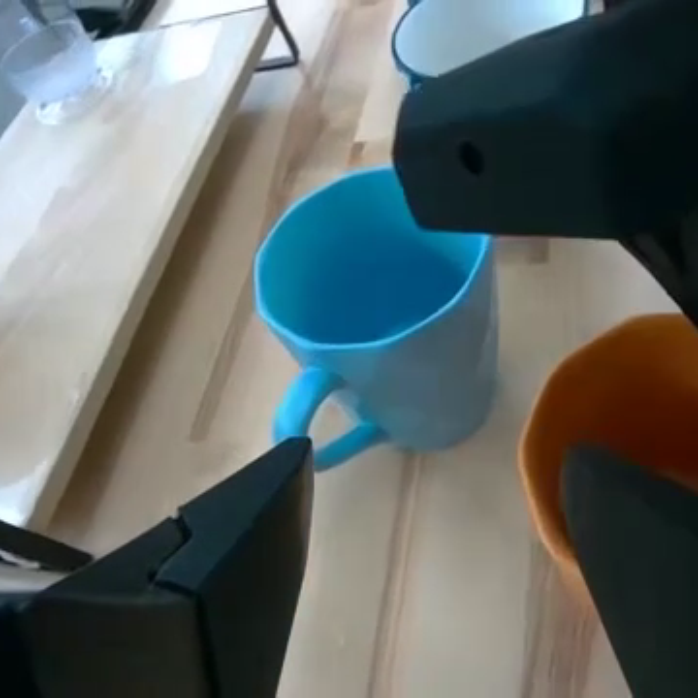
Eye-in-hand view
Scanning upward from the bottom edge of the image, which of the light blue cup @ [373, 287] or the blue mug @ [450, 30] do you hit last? The blue mug.
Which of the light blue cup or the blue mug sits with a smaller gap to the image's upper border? The blue mug.
